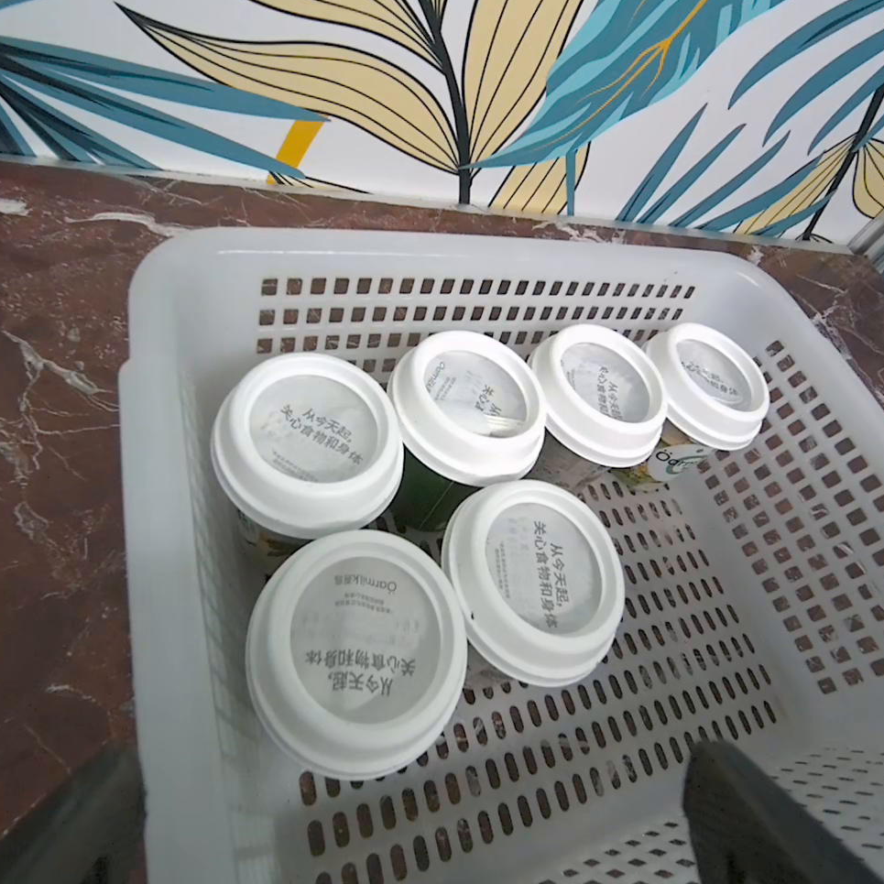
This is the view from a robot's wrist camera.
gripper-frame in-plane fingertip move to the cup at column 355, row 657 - Left by 18mm, down by 65mm
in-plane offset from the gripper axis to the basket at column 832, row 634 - Right by 220mm, down by 152mm
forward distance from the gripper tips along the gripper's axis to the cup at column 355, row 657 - 82mm
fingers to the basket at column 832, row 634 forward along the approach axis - 178mm
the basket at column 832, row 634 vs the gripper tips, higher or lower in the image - Higher
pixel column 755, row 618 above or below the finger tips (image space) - Above
